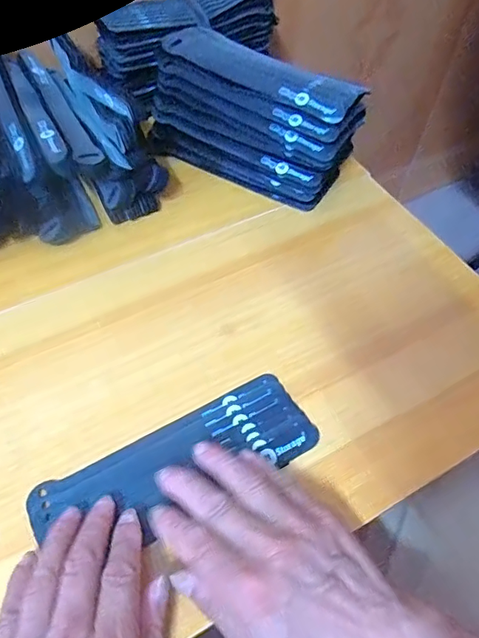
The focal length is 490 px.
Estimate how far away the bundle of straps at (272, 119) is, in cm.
50.6
